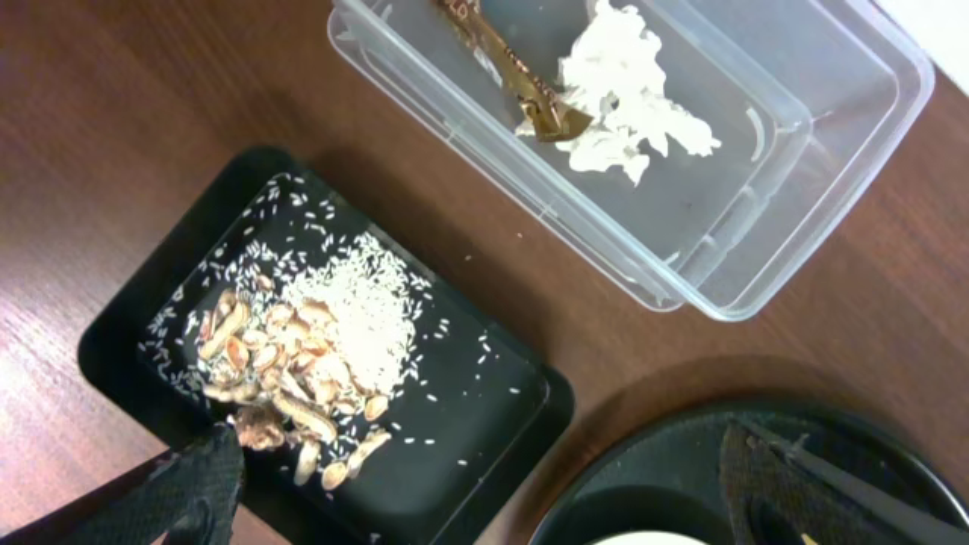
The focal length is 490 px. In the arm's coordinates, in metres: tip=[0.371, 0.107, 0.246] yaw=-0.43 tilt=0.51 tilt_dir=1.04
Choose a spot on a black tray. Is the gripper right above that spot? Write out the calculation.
Black tray: at (421, 498)
Spot straight below the gripper: (463, 339)
Offset right in the picture ≈ -0.029 m
Offset up in the picture ≈ -0.112 m
Picture right, in the arm's axes = (cos(yaw), sin(yaw)) = (cos(-0.43), sin(-0.43)) = (0.909, -0.417)
Picture up, in the arm's axes = (-sin(yaw), cos(yaw)) = (0.417, 0.909)
Move = offset right × picture right + offset up × picture up = -0.029 × (0.909, -0.417) + (-0.112) × (0.417, 0.909) = (-0.073, -0.090) m
Target = tip + move = (0.371, 0.107) + (-0.073, -0.090) = (0.298, 0.017) m
Length of the move = √((-0.073)² + (-0.090)²) = 0.116 m
Lined up (within 0.02 m)? 0.116 ≥ 0.02, so no
